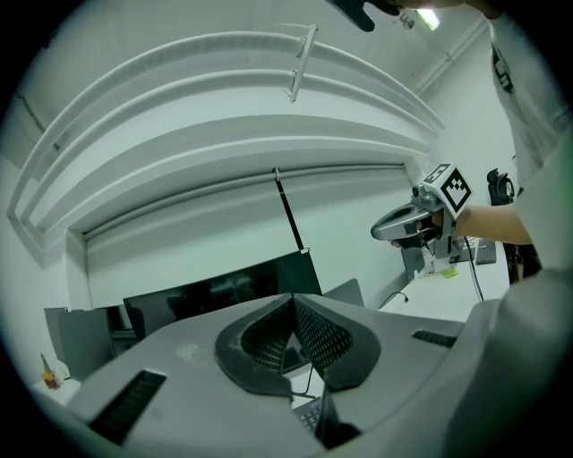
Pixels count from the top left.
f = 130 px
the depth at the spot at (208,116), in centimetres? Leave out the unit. 57.8
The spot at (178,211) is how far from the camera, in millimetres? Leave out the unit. 718
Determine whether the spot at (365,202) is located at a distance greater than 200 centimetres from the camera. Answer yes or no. No
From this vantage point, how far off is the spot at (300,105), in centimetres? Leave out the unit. 75.7
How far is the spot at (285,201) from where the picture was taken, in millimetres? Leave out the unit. 893
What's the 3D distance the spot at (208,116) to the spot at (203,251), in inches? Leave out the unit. 31.2
